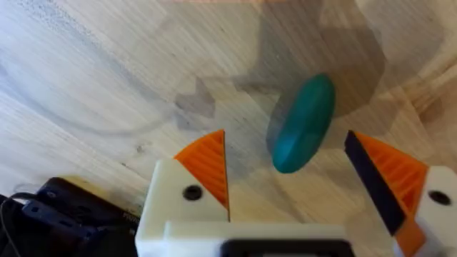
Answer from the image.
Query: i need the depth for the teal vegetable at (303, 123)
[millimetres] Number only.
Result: 189
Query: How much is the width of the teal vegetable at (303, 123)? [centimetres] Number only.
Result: 3.2
